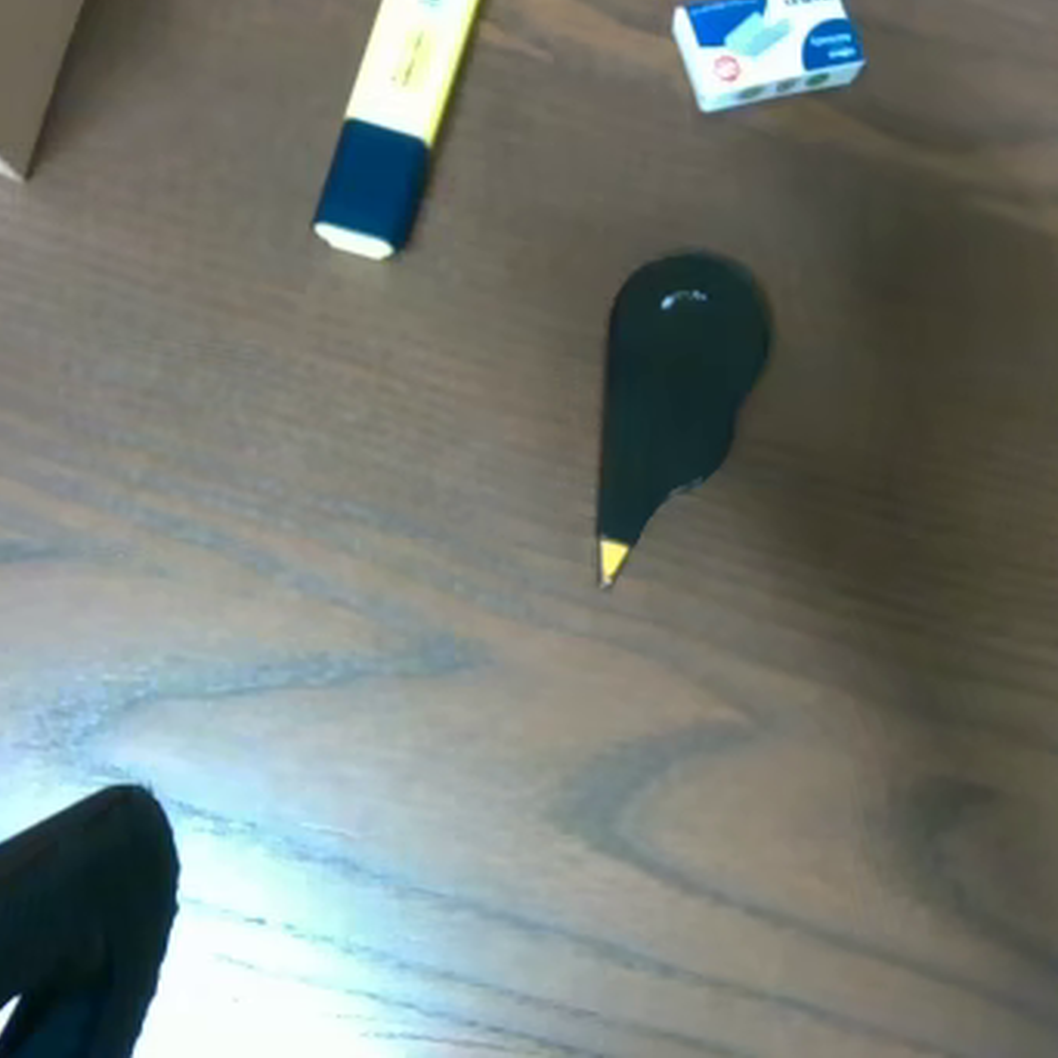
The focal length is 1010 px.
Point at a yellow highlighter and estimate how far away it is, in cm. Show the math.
Position in the image: (416, 51)
Endpoints: (356, 79), (445, 106)
Size in the image = sqrt((445 - 356)^2 + (106 - 79)^2) = 93 px
True size: about 2.6 cm
Depth = focal length * true size / size in the image = 1010 * 2.6 / 93 = 28.2 cm
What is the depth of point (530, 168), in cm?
30.3
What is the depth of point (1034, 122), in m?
0.34
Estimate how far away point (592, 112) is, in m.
0.31
